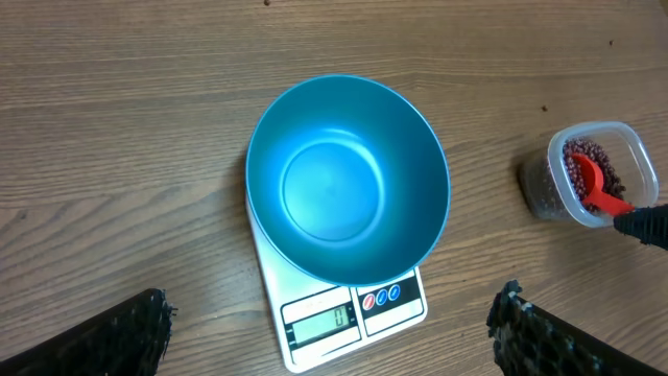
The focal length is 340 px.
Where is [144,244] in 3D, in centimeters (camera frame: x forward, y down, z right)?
(29.3, 4.9, -16.6)

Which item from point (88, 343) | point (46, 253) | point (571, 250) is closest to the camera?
point (88, 343)

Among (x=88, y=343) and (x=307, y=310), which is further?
(x=307, y=310)

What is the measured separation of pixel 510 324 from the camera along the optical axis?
0.289 ft

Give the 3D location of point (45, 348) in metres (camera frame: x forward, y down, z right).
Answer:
(0.061, 0.029, -0.053)

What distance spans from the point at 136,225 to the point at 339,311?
19.7 cm

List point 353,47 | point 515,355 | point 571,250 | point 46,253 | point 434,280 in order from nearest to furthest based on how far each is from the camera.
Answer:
point 515,355 < point 46,253 < point 434,280 < point 353,47 < point 571,250

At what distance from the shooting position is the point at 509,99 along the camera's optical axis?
18.93 inches

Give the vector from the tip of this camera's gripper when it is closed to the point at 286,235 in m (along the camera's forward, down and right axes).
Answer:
(0.186, 0.005, -0.039)

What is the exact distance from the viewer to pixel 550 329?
0.240 feet

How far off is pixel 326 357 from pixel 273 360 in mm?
47

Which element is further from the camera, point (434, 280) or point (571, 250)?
point (571, 250)

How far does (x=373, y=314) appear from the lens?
0.326 metres

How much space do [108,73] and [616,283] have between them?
0.663 metres

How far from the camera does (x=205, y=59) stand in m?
0.351

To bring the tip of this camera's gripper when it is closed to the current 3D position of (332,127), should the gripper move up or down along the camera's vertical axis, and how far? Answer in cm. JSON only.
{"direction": "up", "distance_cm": 9.1}

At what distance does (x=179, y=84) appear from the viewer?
33.6 centimetres

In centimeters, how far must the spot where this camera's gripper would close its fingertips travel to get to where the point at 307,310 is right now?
22.4

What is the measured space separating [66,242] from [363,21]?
394 mm

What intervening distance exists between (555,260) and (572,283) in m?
0.037

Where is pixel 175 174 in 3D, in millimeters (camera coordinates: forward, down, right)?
(315, -13, -148)

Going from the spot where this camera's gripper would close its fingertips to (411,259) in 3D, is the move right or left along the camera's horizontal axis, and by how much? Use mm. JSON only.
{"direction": "right", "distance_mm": 61}

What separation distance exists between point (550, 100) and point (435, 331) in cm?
38.9

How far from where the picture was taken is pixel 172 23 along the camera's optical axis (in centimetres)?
34.8

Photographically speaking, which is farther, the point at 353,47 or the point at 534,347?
the point at 353,47

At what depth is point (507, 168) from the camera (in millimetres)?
448

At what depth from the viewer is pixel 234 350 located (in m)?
0.296
